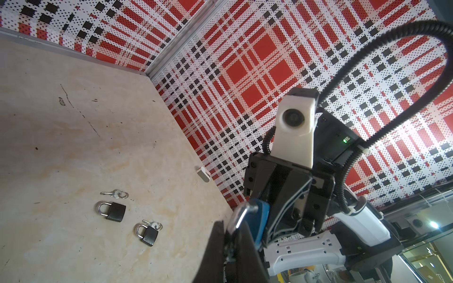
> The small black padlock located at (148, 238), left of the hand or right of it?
Left, that's it.
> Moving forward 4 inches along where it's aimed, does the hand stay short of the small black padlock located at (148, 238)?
Yes.
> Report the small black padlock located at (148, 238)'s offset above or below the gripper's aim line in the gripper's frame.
It's 10.1 inches down in the gripper's frame.
